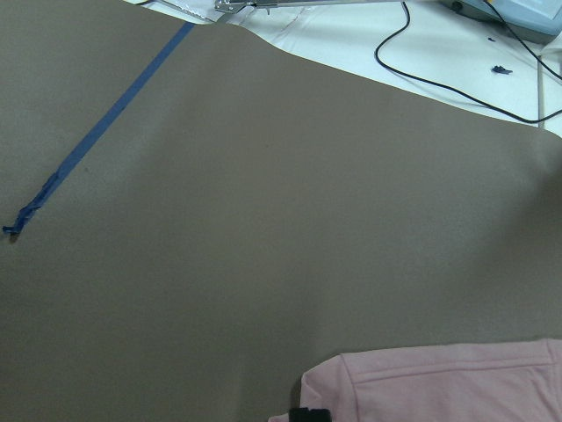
(1) I'd like the distance from the camera to pixel (402,187). Report lengths in cm. Just the number.
Solution: 30.9
(2) Work out how far pixel (215,249) is from the camera's viewpoint. Report lengths in cm. Just the number.
Solution: 26.4
(3) am i right that pixel (241,266) is further from camera than pixel (210,163)
Solution: nope
(4) If I'm looking through this camera, how far away is pixel (71,331)? Report lengths in cm. Just the number.
Solution: 22.7
(5) Is pixel (128,347) more than 41 cm from where the picture was taken?
Solution: nope
(6) distance camera pixel (205,67)
Report lengths in cm. Just the number.
Solution: 35.7
